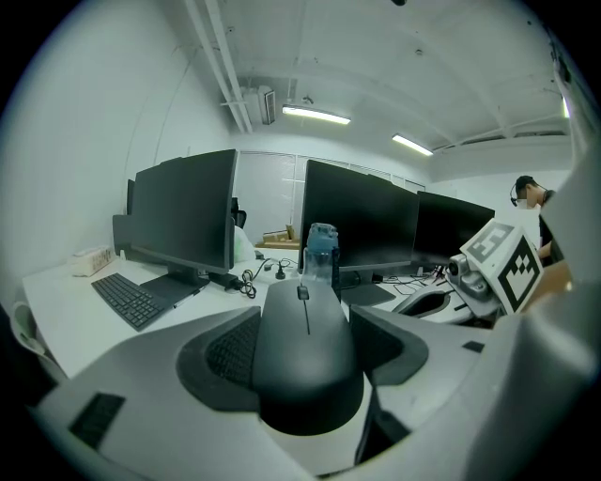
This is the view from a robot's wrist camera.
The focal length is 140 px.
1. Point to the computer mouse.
(305, 349)
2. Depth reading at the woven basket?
I don't see the woven basket anywhere in the frame.
